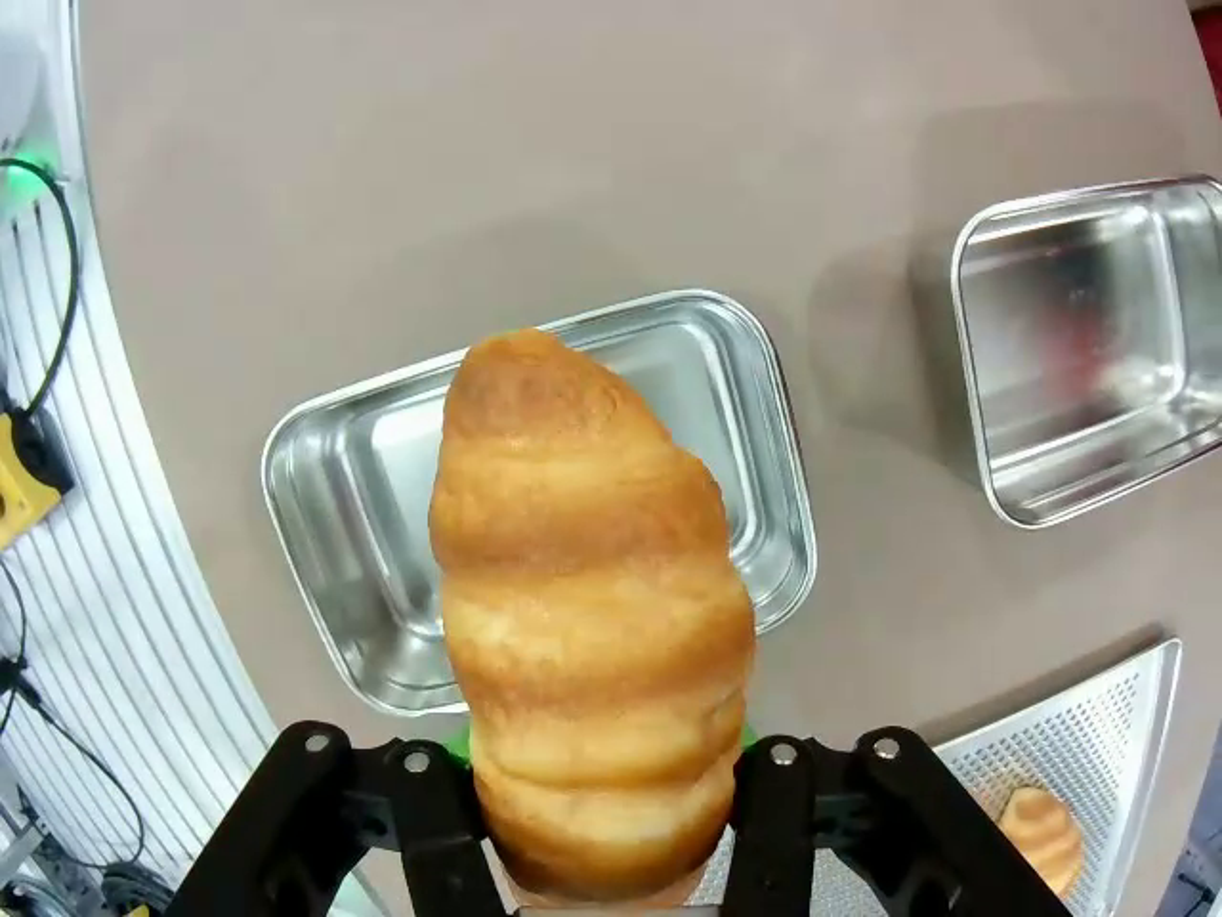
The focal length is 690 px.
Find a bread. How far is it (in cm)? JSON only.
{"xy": [600, 625], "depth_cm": 9.1}
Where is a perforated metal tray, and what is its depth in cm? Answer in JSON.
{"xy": [1089, 744], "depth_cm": 33.9}
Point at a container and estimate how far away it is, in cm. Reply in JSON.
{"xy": [350, 459], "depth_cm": 27.3}
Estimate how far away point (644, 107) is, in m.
0.251
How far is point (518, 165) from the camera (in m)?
0.255
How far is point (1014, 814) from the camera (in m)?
0.329
